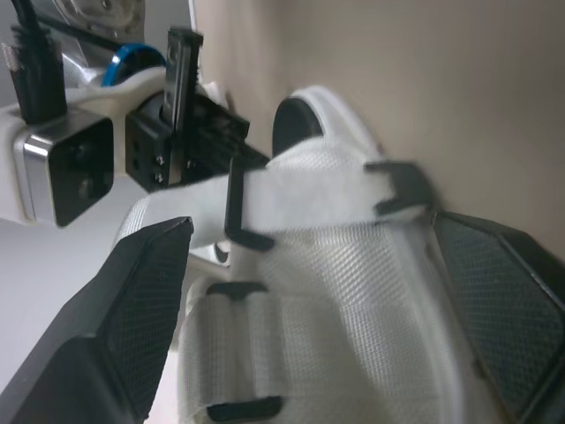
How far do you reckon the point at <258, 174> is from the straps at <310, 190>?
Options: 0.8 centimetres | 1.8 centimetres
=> 1.8 centimetres
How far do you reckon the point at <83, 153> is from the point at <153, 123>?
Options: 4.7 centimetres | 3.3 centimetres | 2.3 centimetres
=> 3.3 centimetres
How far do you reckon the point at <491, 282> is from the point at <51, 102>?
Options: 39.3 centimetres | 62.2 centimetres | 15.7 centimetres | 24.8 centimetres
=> 15.7 centimetres
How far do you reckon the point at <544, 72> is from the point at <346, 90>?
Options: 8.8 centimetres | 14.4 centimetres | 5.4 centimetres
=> 8.8 centimetres
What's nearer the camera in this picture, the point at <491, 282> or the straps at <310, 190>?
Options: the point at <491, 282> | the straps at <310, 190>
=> the point at <491, 282>
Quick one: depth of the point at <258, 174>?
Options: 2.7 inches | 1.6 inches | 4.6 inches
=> 4.6 inches
